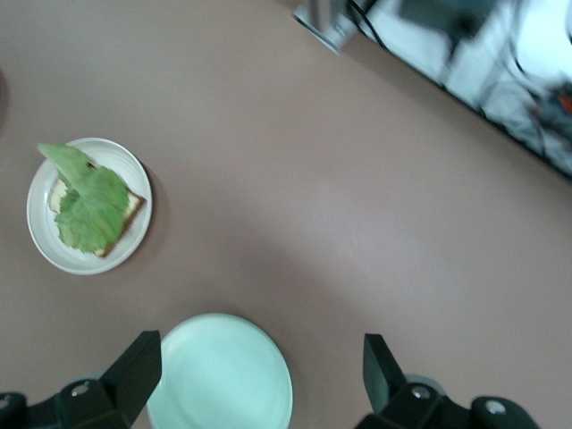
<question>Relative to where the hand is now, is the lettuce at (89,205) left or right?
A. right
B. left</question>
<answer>B</answer>
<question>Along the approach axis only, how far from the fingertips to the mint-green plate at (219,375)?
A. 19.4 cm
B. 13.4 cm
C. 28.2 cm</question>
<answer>C</answer>
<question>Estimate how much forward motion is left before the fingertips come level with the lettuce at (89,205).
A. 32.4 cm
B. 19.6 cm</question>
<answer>A</answer>
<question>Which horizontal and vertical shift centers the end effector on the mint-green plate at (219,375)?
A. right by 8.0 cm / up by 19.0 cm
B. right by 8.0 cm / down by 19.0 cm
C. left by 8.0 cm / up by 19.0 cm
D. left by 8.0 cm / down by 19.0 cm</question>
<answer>D</answer>
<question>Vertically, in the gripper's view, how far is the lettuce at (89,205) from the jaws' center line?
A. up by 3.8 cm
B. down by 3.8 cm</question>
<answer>A</answer>
